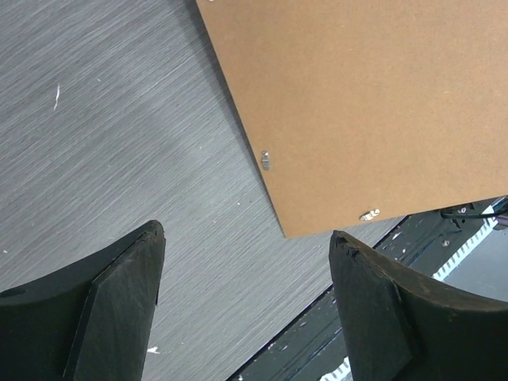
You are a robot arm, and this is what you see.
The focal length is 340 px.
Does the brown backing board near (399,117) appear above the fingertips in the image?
yes
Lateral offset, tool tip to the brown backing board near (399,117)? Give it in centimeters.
14.4 cm to the right
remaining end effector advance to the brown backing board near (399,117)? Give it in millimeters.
186 mm
